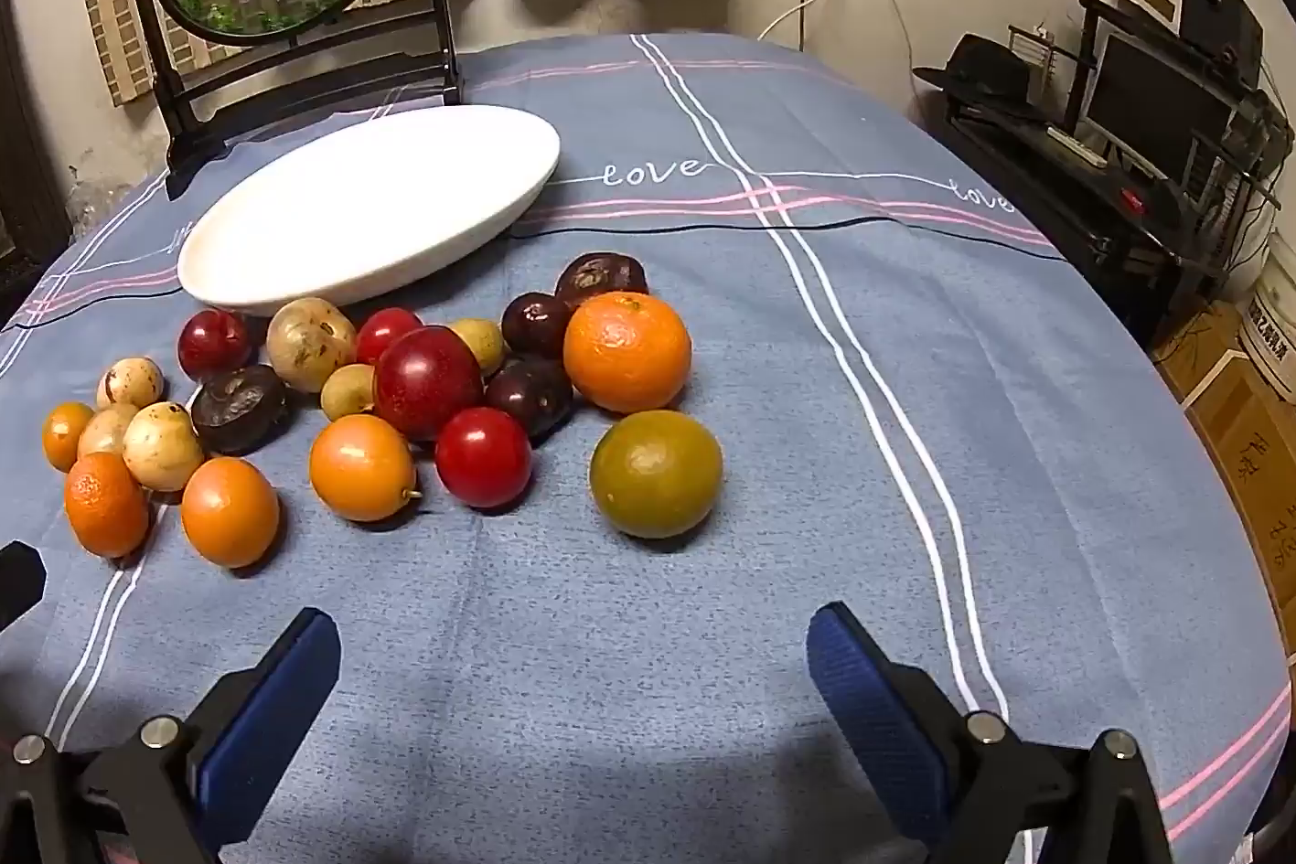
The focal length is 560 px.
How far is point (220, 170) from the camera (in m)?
0.45
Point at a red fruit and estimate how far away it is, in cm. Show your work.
Position in the image: (484, 458)
Edges: (483, 407), (483, 508)
Size in pixels = 508 - 407 = 101 px
Actual size: about 3.2 cm
Distance from the camera = focal length * actual size / size in pixels = 560 * 3.2 / 101 = 17.7 cm
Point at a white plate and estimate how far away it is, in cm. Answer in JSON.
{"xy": [362, 210], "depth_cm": 33.1}
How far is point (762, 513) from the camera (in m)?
0.17
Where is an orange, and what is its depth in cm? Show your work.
Position in the image: (626, 346)
Edges: (563, 352), (690, 352)
Size in pixels = 690 - 563 = 127 px
Actual size: about 4.4 cm
Distance from the camera = focal length * actual size / size in pixels = 560 * 4.4 / 127 = 19.4 cm
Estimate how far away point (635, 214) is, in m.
0.29
